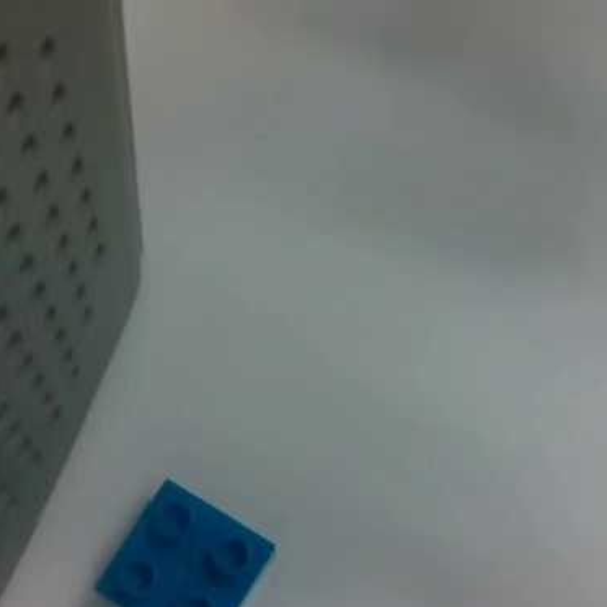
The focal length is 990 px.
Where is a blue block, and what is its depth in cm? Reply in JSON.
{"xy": [185, 571], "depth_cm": 23.0}
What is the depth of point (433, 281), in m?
0.265
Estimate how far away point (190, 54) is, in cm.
28.8
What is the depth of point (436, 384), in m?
0.256
